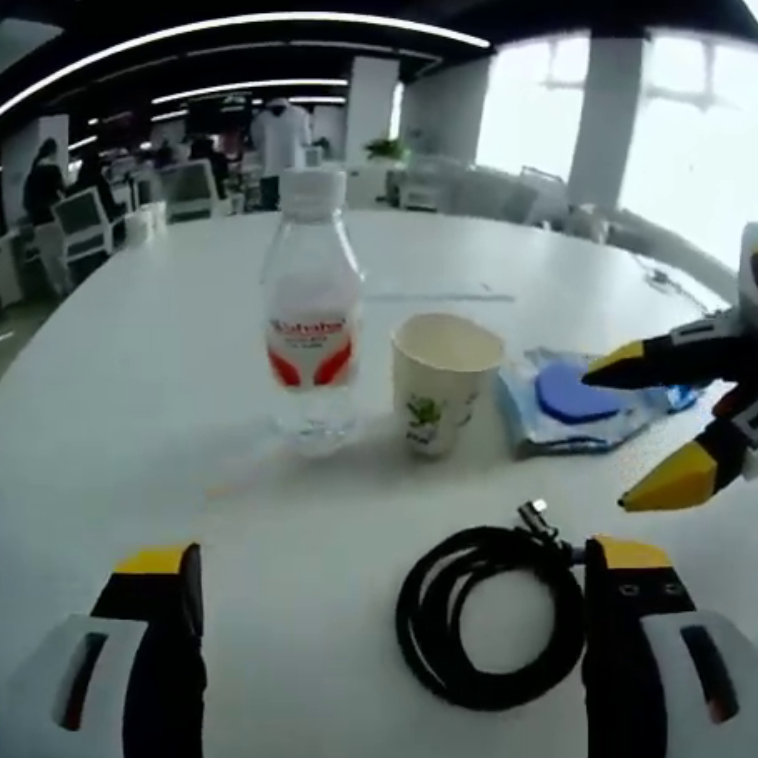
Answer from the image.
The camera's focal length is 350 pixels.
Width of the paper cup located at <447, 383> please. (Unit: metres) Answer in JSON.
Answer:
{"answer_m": 0.057}
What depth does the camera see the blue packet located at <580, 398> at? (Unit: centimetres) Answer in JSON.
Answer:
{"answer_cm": 29.5}
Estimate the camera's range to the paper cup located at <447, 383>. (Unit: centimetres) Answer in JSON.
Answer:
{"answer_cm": 19.6}
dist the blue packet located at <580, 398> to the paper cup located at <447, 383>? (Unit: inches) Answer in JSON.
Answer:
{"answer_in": 7.1}
